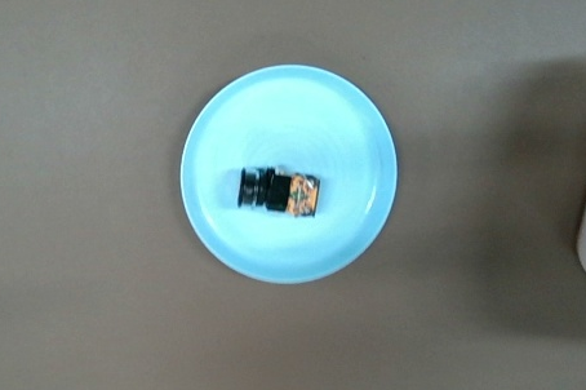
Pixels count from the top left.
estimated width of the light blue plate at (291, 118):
18.7 centimetres
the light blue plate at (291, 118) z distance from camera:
43.2 centimetres
